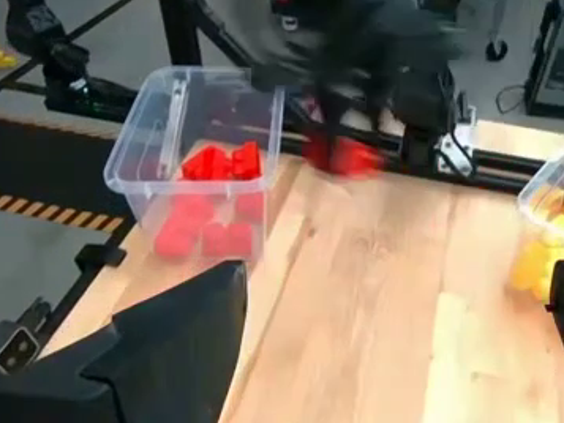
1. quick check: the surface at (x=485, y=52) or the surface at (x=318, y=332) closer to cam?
The closer one is the surface at (x=318, y=332).
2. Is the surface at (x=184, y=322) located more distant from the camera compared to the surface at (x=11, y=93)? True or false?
false
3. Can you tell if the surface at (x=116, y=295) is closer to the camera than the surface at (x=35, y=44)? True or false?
true
